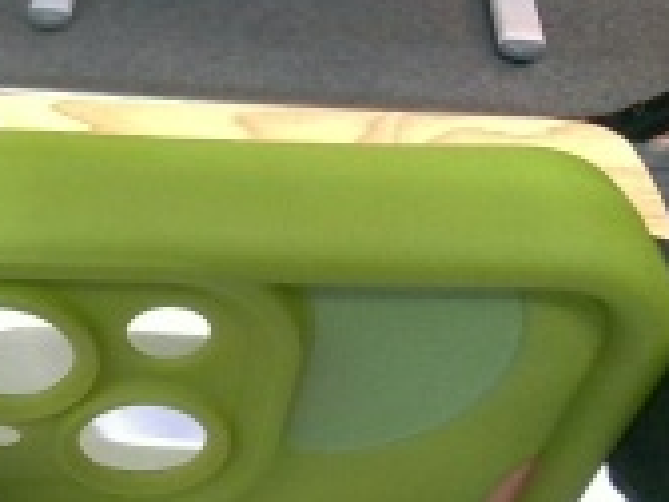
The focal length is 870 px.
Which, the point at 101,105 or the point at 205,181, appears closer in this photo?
the point at 205,181

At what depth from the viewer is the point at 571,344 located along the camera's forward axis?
0.272 ft

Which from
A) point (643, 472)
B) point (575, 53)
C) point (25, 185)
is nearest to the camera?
point (25, 185)

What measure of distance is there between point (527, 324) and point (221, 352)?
2.7 centimetres

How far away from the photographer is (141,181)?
7.0 cm

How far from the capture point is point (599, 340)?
8.3 cm

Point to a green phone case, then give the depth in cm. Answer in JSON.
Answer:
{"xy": [260, 412], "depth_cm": 7.9}

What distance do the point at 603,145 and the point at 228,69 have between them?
1044 mm

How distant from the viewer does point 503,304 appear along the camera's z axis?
7.9 cm

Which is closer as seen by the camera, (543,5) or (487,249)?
(487,249)

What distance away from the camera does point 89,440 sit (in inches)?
3.14

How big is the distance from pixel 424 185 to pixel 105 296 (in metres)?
0.028

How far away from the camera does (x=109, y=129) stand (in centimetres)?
35.6

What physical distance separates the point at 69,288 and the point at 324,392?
2.6 centimetres

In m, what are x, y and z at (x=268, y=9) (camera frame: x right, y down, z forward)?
(-0.114, -0.410, 1.473)

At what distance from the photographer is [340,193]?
0.073 metres

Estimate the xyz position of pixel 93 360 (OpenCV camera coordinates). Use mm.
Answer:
(-21, 9, 72)

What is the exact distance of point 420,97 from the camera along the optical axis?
139.6 cm
